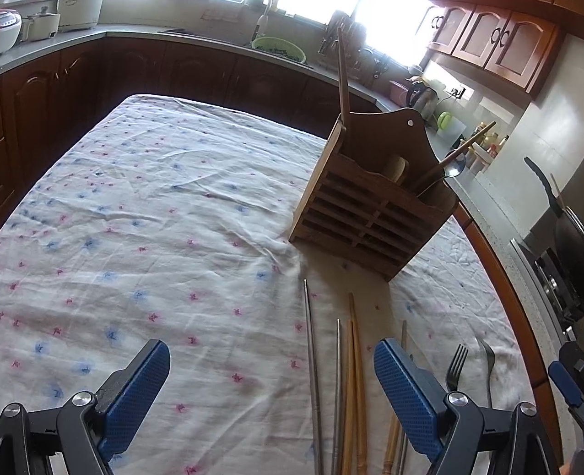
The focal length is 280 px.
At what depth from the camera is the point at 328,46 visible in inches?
55.59

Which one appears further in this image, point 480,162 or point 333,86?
point 333,86

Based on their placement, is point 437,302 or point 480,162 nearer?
point 437,302

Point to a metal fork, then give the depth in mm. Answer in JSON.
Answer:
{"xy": [456, 367], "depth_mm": 279}

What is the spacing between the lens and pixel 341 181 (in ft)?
0.88

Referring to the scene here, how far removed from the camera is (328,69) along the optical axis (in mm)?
1459

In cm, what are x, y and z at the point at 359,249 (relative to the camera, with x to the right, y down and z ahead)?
(7.8, 1.3, 31.7)

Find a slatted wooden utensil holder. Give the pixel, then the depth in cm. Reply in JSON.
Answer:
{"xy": [370, 211], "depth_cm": 28.4}

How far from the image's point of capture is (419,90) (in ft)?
4.33

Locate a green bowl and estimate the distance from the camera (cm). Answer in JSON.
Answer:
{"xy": [278, 48], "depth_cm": 138.0}

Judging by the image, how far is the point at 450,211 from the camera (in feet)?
0.87

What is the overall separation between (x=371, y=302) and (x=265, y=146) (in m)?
0.31

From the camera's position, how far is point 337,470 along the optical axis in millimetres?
157

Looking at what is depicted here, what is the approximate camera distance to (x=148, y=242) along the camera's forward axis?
239mm

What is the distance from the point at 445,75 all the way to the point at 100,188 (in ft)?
6.99

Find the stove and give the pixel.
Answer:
[554,287]

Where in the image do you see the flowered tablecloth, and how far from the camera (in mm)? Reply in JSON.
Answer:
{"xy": [146, 238], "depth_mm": 241}

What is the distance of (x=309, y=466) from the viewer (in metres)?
0.15

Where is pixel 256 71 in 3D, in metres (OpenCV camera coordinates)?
(-0.151, -0.798, 1.177)

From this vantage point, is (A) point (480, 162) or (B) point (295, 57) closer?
(A) point (480, 162)

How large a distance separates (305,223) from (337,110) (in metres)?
1.23

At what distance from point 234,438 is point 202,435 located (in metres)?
0.02
